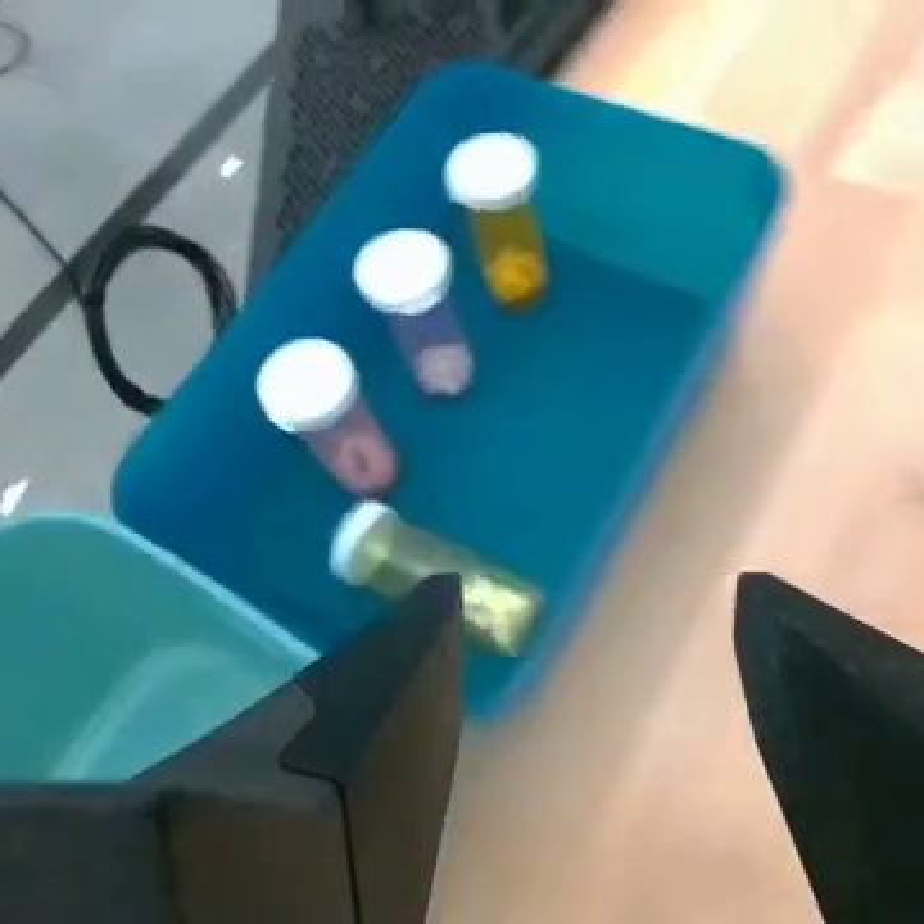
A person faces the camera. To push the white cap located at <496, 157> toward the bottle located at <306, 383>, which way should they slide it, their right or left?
right
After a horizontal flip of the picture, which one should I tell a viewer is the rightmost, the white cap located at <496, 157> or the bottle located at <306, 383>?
the bottle
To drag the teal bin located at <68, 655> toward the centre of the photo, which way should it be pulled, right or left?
right
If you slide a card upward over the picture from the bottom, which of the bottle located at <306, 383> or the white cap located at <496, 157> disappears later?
the white cap
